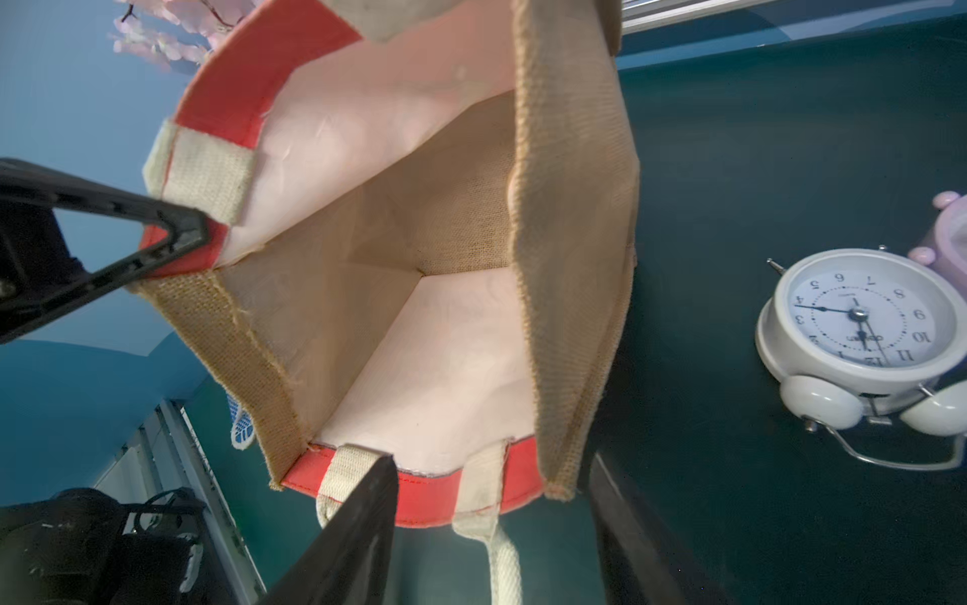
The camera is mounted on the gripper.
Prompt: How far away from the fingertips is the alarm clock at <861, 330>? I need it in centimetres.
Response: approx 23cm

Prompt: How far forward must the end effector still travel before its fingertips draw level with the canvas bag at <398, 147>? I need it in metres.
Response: That'd be 0.15m.

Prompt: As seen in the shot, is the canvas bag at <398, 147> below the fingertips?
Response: No.

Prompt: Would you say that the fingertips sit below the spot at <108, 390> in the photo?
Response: Yes.

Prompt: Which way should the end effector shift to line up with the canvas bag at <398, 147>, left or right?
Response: Left, no doubt.

